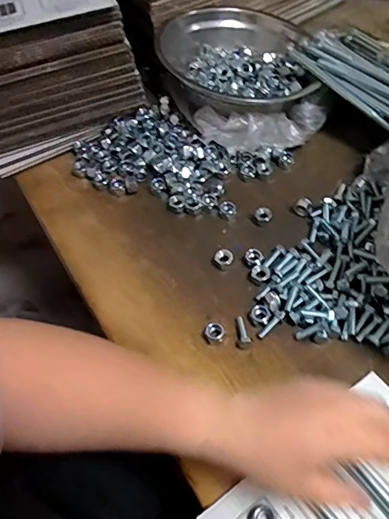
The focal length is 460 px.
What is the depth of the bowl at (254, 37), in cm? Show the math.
Edges: (169, 92), (321, 82)
Physical size ≈ 19.1 cm
Size in pixels = √((321 − 169)² + (92 − 82)²) = 152 px
Depth = focal length × physical size ÷ size in pixels = 460 × 19.1 ÷ 152 = 57.8 cm
